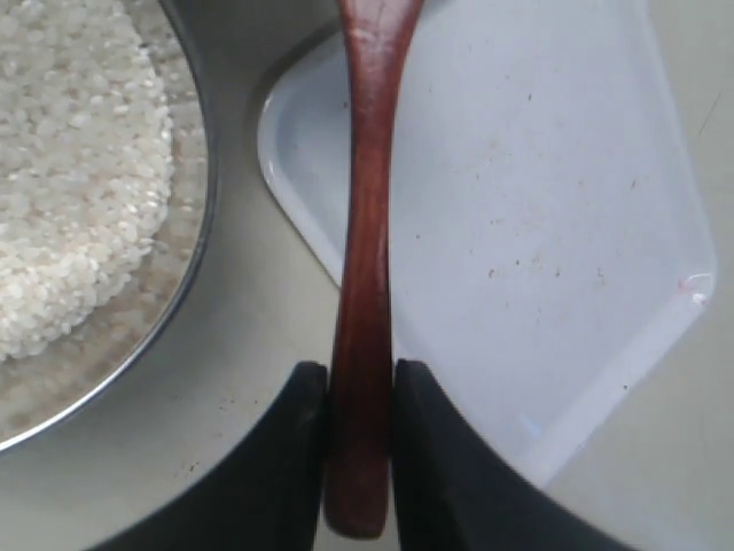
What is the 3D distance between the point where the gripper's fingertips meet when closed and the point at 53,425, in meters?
0.074

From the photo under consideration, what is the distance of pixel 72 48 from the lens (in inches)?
5.37

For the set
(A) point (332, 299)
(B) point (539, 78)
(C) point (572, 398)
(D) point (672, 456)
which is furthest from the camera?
(D) point (672, 456)

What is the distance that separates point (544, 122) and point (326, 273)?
124 millimetres

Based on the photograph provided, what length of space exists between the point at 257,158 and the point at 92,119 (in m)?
0.069

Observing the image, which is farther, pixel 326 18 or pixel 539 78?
pixel 539 78

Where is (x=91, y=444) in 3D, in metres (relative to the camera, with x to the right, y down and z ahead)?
(-0.097, 0.068, 0.201)

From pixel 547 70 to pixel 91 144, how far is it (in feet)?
0.642

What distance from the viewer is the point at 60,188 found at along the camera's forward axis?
145mm

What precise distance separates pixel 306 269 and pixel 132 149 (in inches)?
3.62

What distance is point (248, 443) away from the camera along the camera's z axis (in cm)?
8.4

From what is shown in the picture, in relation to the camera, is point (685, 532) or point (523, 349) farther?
point (685, 532)

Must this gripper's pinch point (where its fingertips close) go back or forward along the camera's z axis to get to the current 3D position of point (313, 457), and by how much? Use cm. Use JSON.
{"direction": "back", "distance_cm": 3.2}

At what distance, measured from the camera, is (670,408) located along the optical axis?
14.63 inches

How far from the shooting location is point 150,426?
21.0 centimetres

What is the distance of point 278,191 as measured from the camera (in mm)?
206

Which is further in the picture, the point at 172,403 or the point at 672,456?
the point at 672,456

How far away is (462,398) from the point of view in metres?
0.279

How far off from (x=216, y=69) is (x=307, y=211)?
59 millimetres

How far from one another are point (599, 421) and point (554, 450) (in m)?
0.031

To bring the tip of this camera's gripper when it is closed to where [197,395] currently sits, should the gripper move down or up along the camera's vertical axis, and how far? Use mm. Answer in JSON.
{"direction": "down", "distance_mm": 22}

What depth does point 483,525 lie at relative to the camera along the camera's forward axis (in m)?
0.064

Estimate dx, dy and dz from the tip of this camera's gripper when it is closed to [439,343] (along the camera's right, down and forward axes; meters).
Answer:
(0.035, 0.011, 0.144)

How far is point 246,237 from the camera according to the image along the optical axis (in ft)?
0.689

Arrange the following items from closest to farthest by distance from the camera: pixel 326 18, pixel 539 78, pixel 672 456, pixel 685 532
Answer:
1. pixel 326 18
2. pixel 539 78
3. pixel 672 456
4. pixel 685 532

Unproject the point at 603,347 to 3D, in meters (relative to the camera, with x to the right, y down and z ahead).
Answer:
(0.134, 0.053, 0.320)

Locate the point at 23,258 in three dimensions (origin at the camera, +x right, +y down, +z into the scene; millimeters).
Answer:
(-86, 2, 144)
